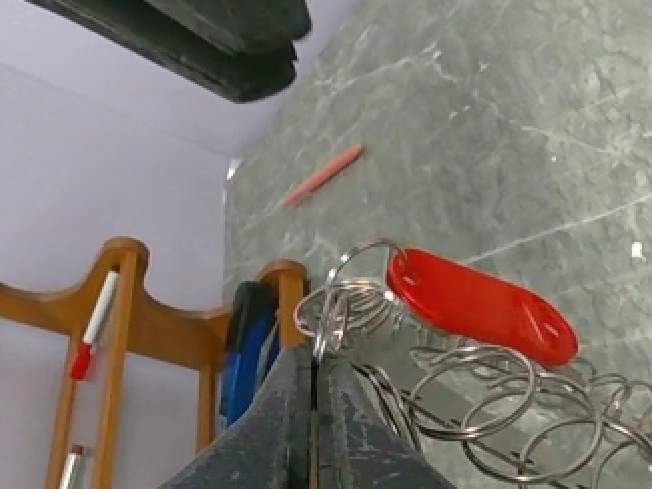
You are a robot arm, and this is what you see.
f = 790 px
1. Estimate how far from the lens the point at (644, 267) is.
398 millimetres
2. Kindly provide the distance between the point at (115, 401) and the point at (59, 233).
314 millimetres
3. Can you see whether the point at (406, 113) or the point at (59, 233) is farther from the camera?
the point at (59, 233)
